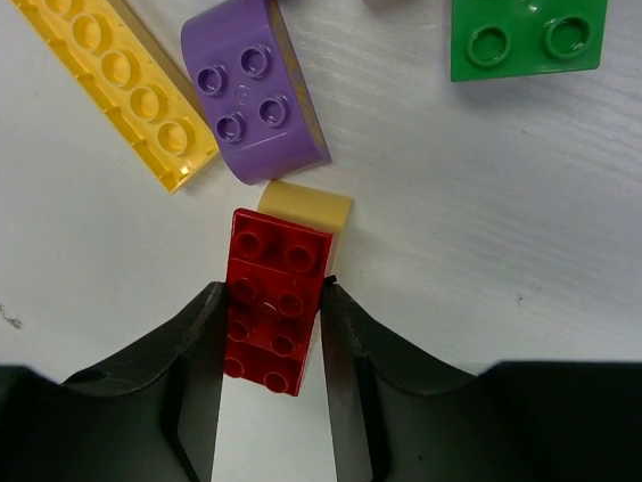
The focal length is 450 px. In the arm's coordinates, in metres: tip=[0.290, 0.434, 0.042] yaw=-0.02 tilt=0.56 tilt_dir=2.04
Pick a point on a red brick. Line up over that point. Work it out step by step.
Red brick: at (276, 302)
Where the gripper would land: (273, 293)
Error right in the image ~ 0.003 m
Error up in the image ~ 0.000 m
Image right, in the arm's axes = (cos(yaw), sin(yaw)) = (cos(-0.02), sin(-0.02)) = (1.000, -0.020)
Image up, in the arm's axes = (-sin(yaw), cos(yaw)) = (0.020, 1.000)
Move = error right * image right + error up * image up = 0.003 * (1.000, -0.020) + 0.000 * (0.020, 1.000) = (0.003, 0.000) m
Goal = tip + move = (0.290, 0.434) + (0.003, 0.000) = (0.293, 0.434) m
Distance to move = sqrt(0.003**2 + 0.000**2) = 0.003 m
Lined up already (within 0.02 m)? 0.003 < 0.02, so yes
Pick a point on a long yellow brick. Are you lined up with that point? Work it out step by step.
Long yellow brick: at (113, 67)
Where the gripper would land: (273, 293)
Error right in the image ~ -0.067 m
Error up in the image ~ 0.071 m
Image right, in the arm's axes = (cos(yaw), sin(yaw)) = (cos(-0.02), sin(-0.02)) = (1.000, -0.020)
Image up, in the arm's axes = (-sin(yaw), cos(yaw)) = (0.020, 1.000)
Move = error right * image right + error up * image up = -0.067 * (1.000, -0.020) + 0.071 * (0.020, 1.000) = (-0.066, 0.072) m
Goal = tip + move = (0.290, 0.434) + (-0.066, 0.072) = (0.224, 0.506) m
Distance to move = sqrt((-0.066)**2 + 0.072**2) = 0.098 m
Lined up (within 0.02 m)? 0.098 >= 0.02, so no
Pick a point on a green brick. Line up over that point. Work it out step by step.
Green brick: at (528, 17)
Where the gripper would land: (273, 293)
Error right in the image ~ 0.061 m
Error up in the image ~ 0.081 m
Image right, in the arm's axes = (cos(yaw), sin(yaw)) = (cos(-0.02), sin(-0.02)) = (1.000, -0.020)
Image up, in the arm's axes = (-sin(yaw), cos(yaw)) = (0.020, 1.000)
Move = error right * image right + error up * image up = 0.061 * (1.000, -0.020) + 0.081 * (0.020, 1.000) = (0.063, 0.080) m
Goal = tip + move = (0.290, 0.434) + (0.063, 0.080) = (0.353, 0.514) m
Distance to move = sqrt(0.063**2 + 0.080**2) = 0.102 m
Lined up already (within 0.02 m)? 0.102 >= 0.02, so no
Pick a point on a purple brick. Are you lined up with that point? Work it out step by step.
Purple brick: at (253, 100)
Where the gripper would land: (273, 293)
Error right in the image ~ -0.010 m
Error up in the image ~ 0.060 m
Image right, in the arm's axes = (cos(yaw), sin(yaw)) = (cos(-0.02), sin(-0.02)) = (1.000, -0.020)
Image up, in the arm's axes = (-sin(yaw), cos(yaw)) = (0.020, 1.000)
Move = error right * image right + error up * image up = -0.010 * (1.000, -0.020) + 0.060 * (0.020, 1.000) = (-0.009, 0.060) m
Goal = tip + move = (0.290, 0.434) + (-0.009, 0.060) = (0.281, 0.494) m
Distance to move = sqrt((-0.009)**2 + 0.060**2) = 0.061 m
Lined up (within 0.02 m)? 0.061 >= 0.02, so no
